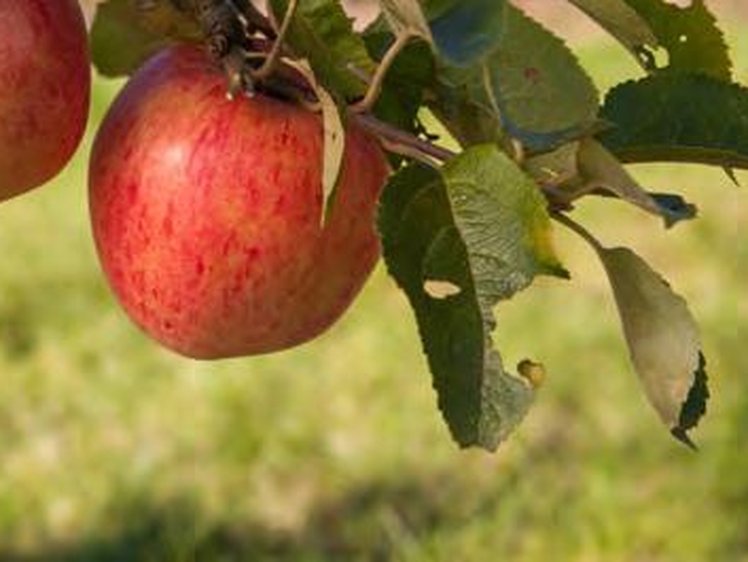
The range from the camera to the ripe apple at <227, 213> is 24.1 inches.
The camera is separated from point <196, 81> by 24.3 inches.
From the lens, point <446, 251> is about 21.3 inches away.
